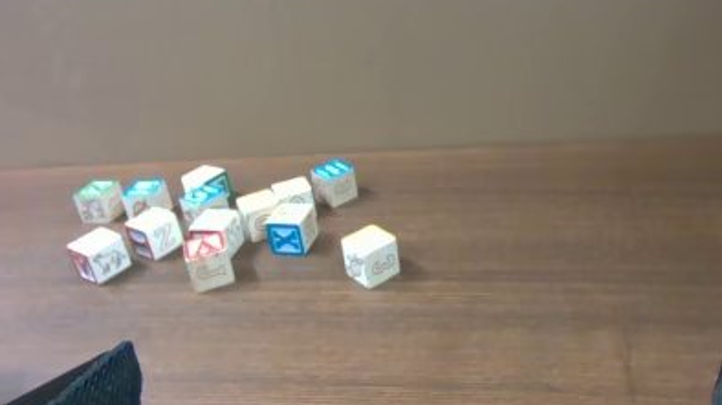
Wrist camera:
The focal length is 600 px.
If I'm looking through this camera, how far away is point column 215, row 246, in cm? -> It's 45cm away.
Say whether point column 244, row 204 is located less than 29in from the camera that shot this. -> Yes.
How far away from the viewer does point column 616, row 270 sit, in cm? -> I'd estimate 40cm.
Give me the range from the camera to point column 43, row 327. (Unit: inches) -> Somewhere near 18in.
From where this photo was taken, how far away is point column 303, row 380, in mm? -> It's about 359mm away.
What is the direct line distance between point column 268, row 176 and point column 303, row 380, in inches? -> Estimated: 12in.
